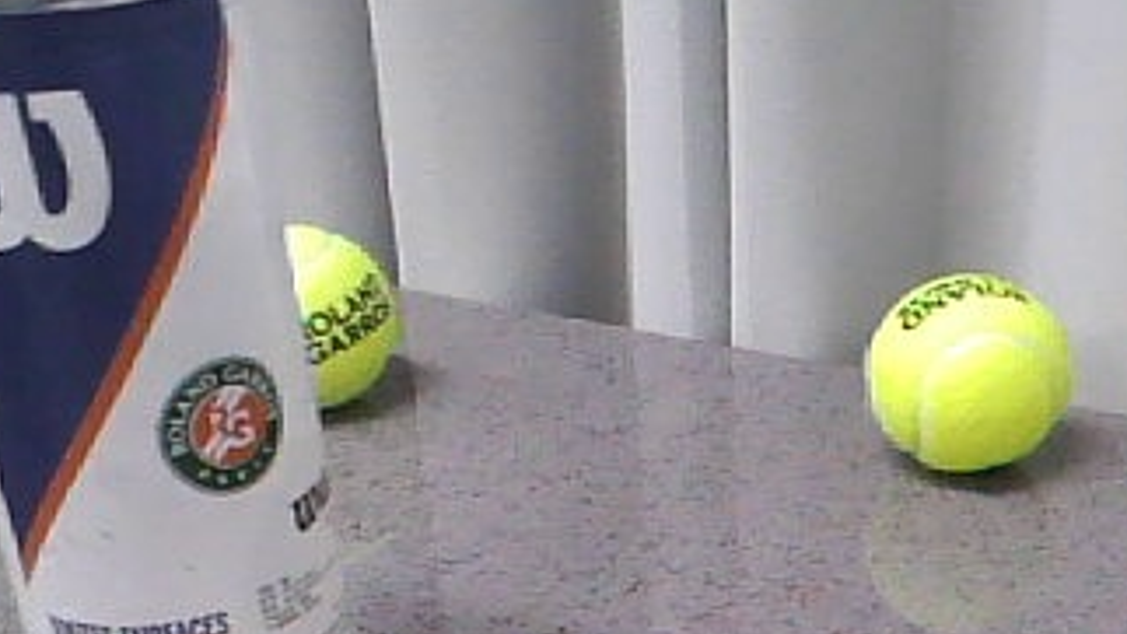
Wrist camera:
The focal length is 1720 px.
Q: Hey, how wide's the tennis ball at 967,362? Use inches.
A: 2.7
